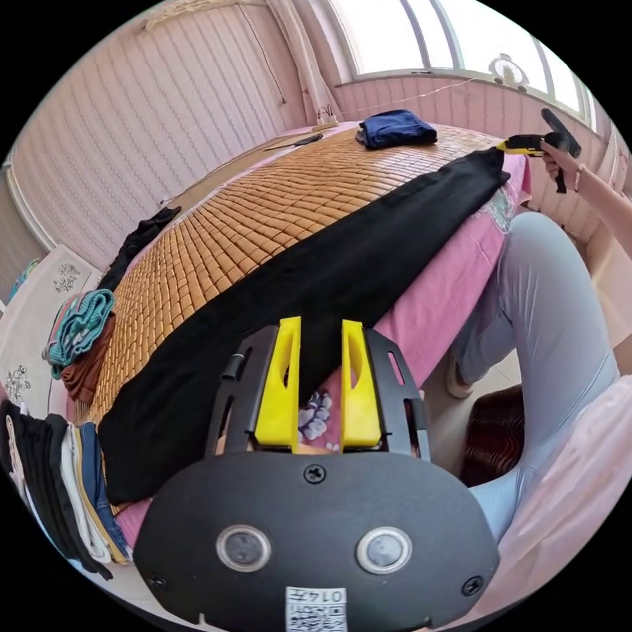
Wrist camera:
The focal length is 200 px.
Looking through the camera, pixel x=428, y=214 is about 26.5 centimetres away.
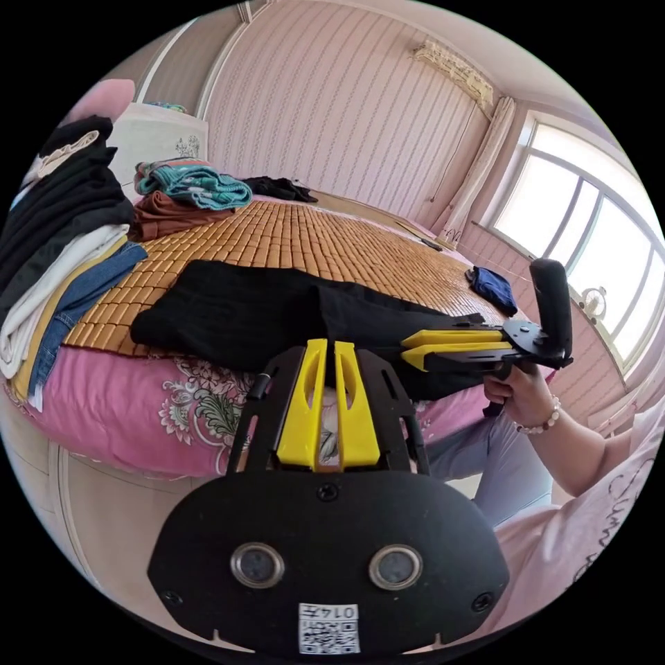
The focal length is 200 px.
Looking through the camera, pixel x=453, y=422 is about 29.0 centimetres away.
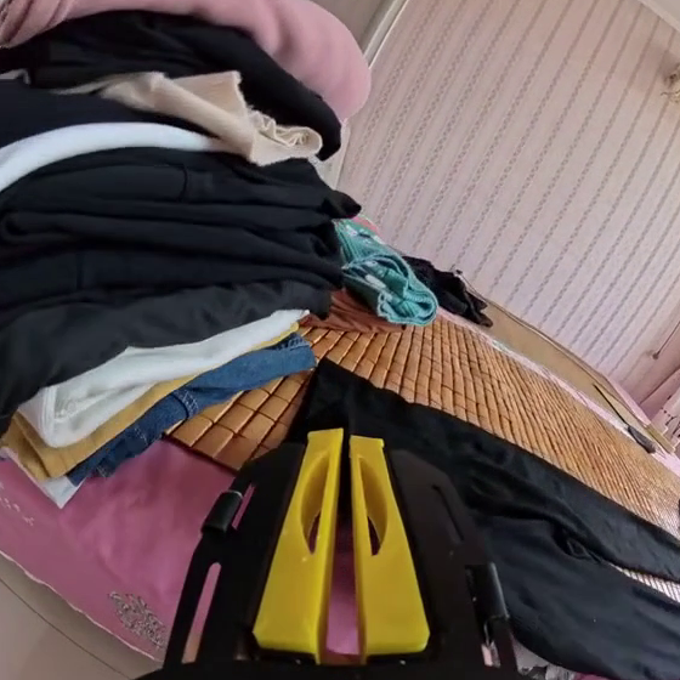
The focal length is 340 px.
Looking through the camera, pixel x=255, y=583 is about 5.9 centimetres away.
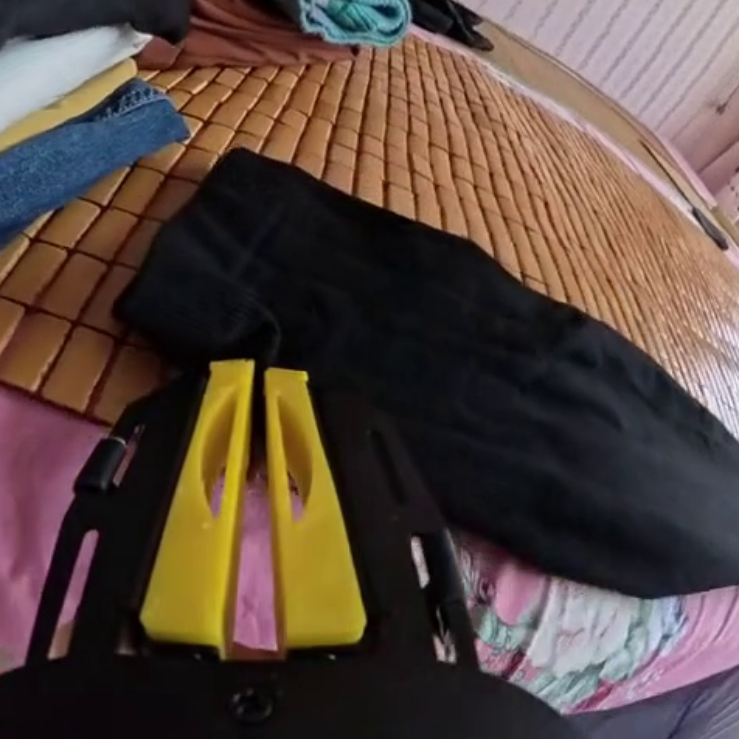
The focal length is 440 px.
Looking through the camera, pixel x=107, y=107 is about 21.5 centimetres away.
